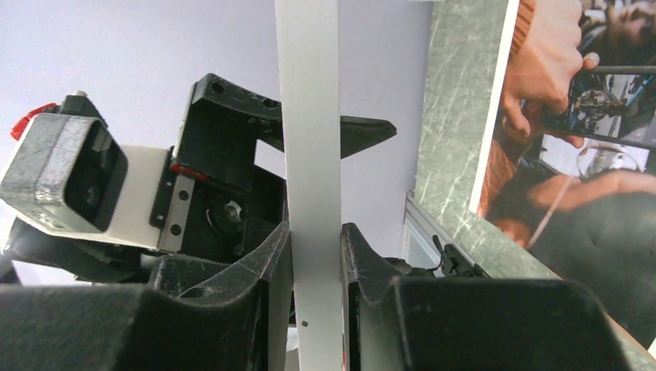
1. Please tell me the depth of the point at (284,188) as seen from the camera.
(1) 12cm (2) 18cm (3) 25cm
(3)
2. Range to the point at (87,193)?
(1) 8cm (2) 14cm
(2)
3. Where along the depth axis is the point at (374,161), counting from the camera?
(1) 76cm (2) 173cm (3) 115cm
(1)
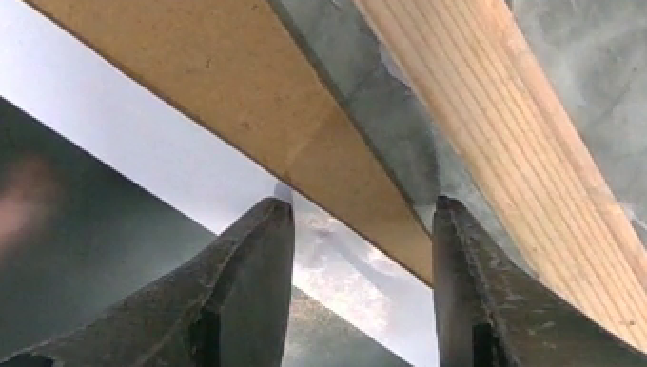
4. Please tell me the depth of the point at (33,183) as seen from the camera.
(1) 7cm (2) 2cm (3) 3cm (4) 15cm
(4)
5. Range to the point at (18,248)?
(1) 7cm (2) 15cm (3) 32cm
(2)
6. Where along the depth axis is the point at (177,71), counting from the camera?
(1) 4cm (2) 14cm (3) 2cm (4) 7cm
(2)
